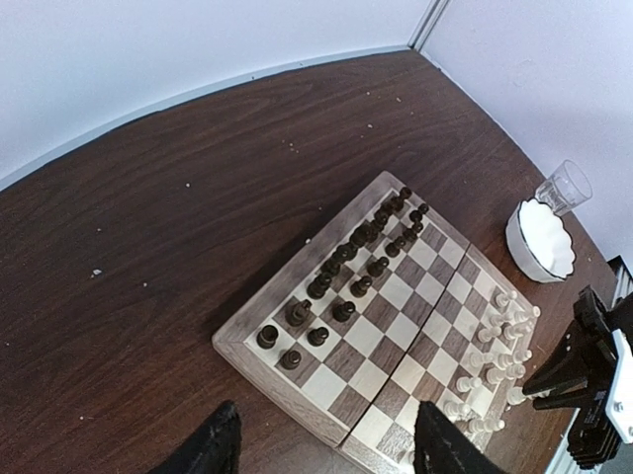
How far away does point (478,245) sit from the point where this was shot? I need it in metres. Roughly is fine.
about 0.43 metres
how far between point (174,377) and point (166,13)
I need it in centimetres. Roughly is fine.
about 40 centimetres
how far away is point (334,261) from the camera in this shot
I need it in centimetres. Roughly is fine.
about 31 centimetres
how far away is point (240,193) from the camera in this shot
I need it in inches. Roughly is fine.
about 14 inches
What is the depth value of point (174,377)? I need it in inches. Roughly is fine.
about 10 inches
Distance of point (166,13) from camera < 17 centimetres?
no
